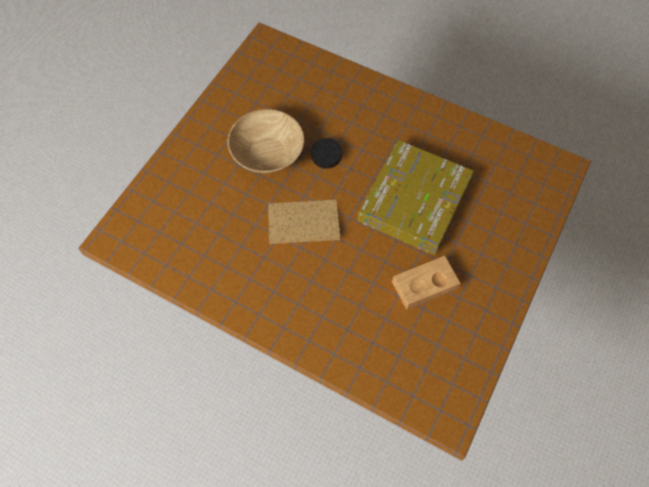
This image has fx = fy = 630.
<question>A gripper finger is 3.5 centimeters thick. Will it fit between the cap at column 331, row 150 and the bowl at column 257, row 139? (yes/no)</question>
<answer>No.</answer>
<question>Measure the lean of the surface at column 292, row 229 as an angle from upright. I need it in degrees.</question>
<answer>80</answer>
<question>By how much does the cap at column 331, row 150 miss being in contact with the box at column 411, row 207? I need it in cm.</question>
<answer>7.9</answer>
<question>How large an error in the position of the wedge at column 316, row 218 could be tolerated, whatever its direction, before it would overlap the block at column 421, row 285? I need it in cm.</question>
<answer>11.5</answer>
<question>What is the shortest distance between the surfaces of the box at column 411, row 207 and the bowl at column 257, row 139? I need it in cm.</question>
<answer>13.8</answer>
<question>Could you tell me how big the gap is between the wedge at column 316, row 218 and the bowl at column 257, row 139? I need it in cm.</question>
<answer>5.3</answer>
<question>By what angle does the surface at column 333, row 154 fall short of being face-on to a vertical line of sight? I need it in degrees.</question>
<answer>1</answer>
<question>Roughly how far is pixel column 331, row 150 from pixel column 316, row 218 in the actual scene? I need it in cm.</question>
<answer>13.7</answer>
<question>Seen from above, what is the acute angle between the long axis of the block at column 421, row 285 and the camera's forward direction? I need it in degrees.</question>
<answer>66</answer>
